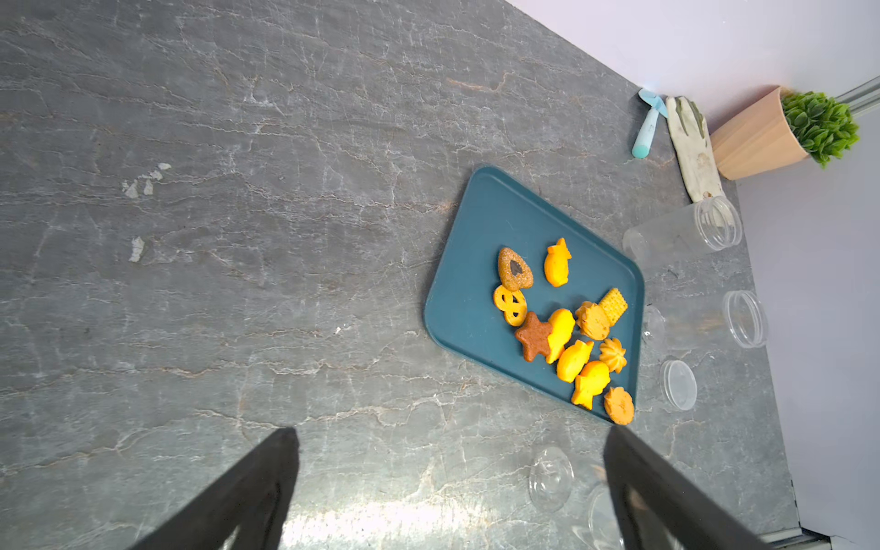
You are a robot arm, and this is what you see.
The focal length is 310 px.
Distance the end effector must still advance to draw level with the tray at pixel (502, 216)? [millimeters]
Projected onto the approach axis, the distance from the fingertips to the tray at pixel (502, 216) comes to 306 millimeters.
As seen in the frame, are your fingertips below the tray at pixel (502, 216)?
Yes.
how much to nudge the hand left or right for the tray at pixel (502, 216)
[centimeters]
The lateral move that lines the hand up with the tray at pixel (502, 216) is 7.3 centimeters to the right.
